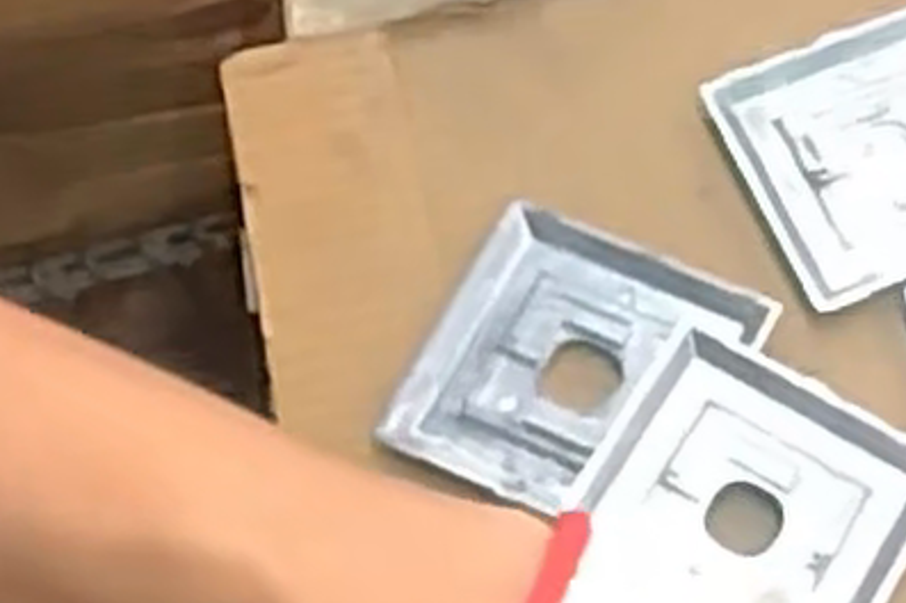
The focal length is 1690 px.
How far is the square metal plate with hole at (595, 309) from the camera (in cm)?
50.0
